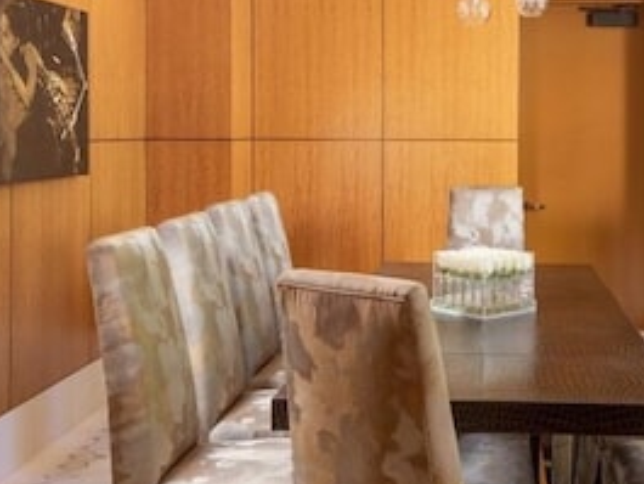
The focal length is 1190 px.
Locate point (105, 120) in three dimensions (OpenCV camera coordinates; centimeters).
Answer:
(-108, -61, 618)

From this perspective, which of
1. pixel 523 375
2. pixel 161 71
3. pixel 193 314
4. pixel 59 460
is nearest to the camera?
pixel 523 375

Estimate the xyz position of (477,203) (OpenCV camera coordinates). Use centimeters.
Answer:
(75, -19, 575)

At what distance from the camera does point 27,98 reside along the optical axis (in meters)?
4.98

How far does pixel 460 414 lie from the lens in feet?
8.18

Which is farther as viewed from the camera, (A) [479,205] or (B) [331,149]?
(B) [331,149]

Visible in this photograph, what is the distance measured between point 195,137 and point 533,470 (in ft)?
13.1

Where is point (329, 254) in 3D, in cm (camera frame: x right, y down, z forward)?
(5, 7, 722)

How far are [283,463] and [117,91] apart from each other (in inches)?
144

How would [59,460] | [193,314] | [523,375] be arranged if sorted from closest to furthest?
[523,375] < [193,314] < [59,460]

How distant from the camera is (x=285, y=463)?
308 centimetres

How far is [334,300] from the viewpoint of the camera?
6.86ft

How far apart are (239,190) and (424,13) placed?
59.3 inches

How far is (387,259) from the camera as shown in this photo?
719cm

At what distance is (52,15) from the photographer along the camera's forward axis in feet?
17.3

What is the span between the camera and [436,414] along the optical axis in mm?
2035

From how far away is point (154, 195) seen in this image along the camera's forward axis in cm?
685

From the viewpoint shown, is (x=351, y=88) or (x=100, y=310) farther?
(x=351, y=88)

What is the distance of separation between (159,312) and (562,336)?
1.10 metres

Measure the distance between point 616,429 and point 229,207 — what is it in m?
2.11

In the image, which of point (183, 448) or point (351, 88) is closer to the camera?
point (183, 448)

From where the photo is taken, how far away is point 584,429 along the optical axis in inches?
96.8

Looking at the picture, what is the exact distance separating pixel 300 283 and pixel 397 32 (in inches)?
200
